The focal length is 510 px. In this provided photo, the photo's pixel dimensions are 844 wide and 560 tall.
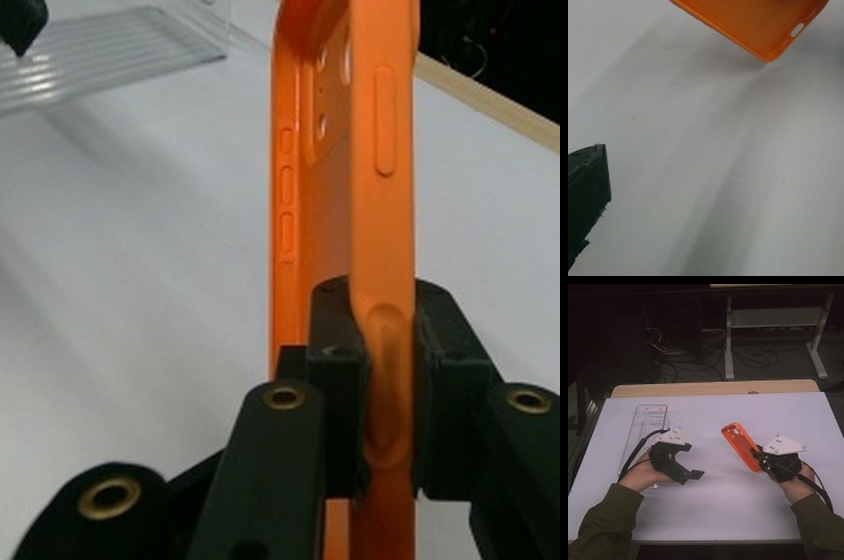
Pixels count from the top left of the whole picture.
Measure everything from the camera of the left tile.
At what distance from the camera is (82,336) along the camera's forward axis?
203mm

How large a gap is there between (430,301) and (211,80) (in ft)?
1.009

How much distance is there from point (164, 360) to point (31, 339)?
5.0cm

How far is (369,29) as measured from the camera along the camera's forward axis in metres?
0.078

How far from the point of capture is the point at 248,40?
15.86 inches

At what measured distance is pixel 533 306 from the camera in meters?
0.240

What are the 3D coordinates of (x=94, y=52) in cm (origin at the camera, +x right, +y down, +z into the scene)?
(-12.2, -15.2, 34.9)

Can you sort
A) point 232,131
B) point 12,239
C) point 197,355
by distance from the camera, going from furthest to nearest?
point 232,131 → point 12,239 → point 197,355

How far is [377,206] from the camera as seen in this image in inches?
3.06

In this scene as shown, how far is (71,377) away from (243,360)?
6.3 cm

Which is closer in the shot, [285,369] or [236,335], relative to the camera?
[285,369]

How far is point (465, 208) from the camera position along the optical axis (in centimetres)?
28.8

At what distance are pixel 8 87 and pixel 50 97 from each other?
24 mm

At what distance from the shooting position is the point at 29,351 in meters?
0.196

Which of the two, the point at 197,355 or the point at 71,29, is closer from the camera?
the point at 197,355

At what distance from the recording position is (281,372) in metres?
0.081

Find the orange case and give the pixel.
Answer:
(346, 175)

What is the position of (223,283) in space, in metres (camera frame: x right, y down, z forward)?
(-0.025, 0.002, 0.228)
